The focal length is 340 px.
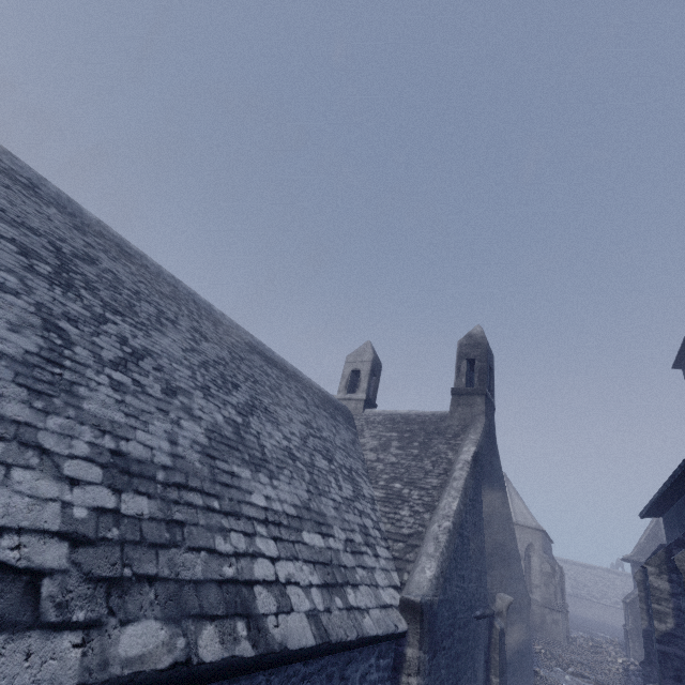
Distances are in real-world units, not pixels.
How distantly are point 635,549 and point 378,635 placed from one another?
37.6 m

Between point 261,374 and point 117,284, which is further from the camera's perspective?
point 261,374

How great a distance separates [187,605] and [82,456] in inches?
63.3

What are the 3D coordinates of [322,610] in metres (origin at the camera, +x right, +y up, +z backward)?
(-0.24, -3.28, -4.20)

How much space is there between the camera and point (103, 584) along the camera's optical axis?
2494 mm

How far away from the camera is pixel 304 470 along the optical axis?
6.89m

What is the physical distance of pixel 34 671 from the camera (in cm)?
189

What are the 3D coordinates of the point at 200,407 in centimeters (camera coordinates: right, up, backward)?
(-226, -103, -546)

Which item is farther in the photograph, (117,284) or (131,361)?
(117,284)

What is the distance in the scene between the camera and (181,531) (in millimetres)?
3398

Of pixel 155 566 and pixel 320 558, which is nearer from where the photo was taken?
pixel 155 566

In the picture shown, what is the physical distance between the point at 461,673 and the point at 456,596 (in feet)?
5.65

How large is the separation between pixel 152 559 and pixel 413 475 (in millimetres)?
8292

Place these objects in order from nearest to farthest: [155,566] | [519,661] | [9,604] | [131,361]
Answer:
[9,604]
[155,566]
[131,361]
[519,661]

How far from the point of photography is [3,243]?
15.3ft

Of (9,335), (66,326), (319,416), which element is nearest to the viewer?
(9,335)

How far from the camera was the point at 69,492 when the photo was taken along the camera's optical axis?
279 centimetres

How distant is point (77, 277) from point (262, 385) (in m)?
4.47

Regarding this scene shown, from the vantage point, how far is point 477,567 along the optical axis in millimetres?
9391

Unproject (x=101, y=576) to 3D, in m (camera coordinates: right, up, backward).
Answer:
(-1.78, -1.73, -2.53)

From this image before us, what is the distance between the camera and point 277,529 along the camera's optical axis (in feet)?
15.4

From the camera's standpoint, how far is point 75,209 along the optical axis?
25.5 ft

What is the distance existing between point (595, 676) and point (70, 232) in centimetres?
2983
